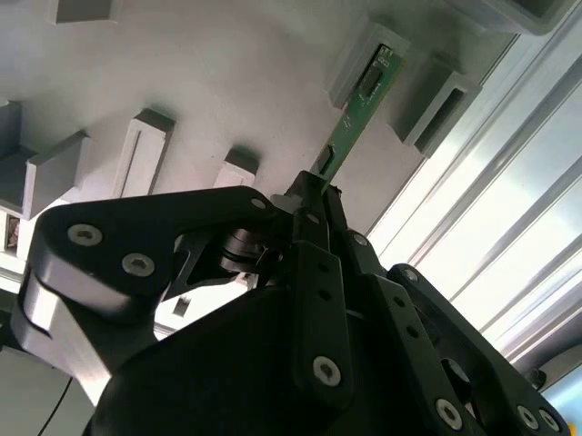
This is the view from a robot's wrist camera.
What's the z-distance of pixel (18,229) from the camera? Around 23.3 centimeters.
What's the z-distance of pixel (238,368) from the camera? Around 6.6 centimeters.
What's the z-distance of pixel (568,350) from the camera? Around 25.1 centimeters.
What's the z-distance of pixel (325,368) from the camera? Around 6.5 centimeters.
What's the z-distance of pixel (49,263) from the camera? Around 6.7 centimeters.
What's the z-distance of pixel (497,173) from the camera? Around 19.2 centimeters.
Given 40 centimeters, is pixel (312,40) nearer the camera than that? Yes.
